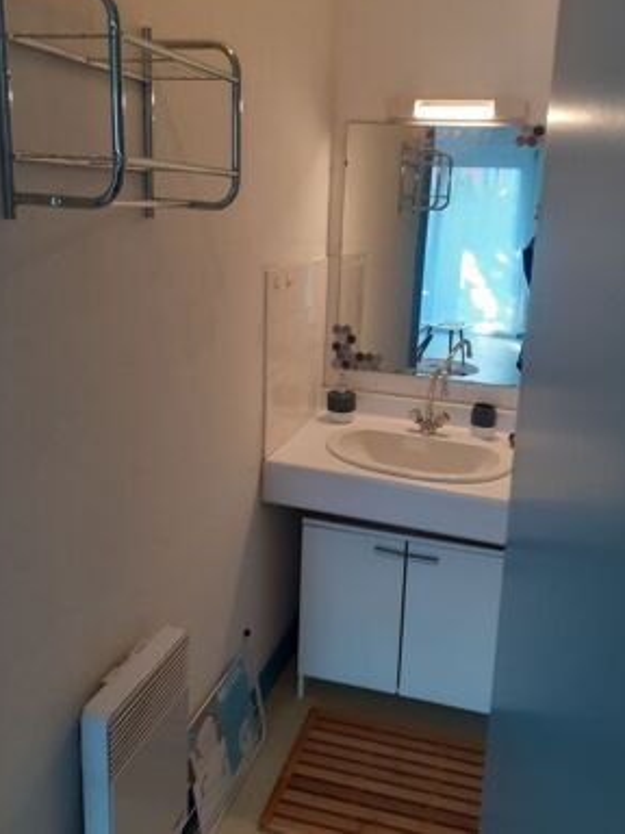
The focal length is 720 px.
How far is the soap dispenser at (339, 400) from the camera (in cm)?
244.3
